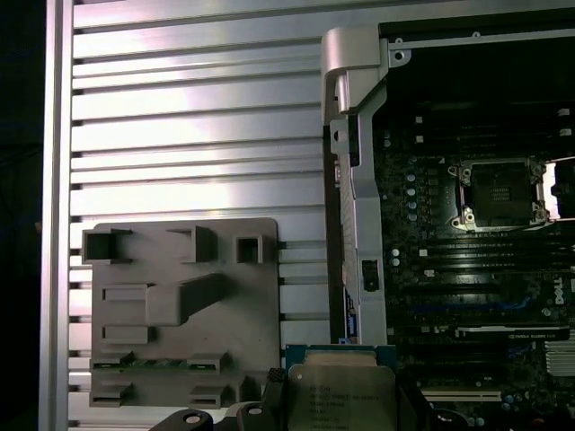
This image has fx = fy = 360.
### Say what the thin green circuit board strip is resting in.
The thin green strip is resting in the holders of the grey fixture.

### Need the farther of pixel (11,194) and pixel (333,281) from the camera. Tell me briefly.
Out of pixel (11,194) and pixel (333,281), the one further from the camera is pixel (11,194).

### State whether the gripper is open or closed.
Closed around a chip

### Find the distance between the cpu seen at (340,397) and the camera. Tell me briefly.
The z-distance from the camera to the cpu seen at (340,397) is 5.0 in.

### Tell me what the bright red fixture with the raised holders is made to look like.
The fixture with the raised holders is grey, not bright red.

